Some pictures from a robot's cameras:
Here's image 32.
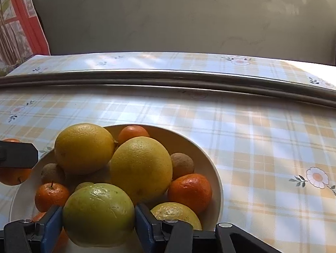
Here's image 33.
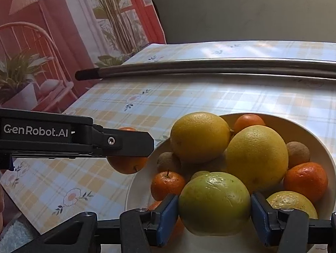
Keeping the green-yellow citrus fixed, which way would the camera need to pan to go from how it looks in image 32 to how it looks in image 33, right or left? left
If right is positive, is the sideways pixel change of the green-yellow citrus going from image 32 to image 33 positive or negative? positive
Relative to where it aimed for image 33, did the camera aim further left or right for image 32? right
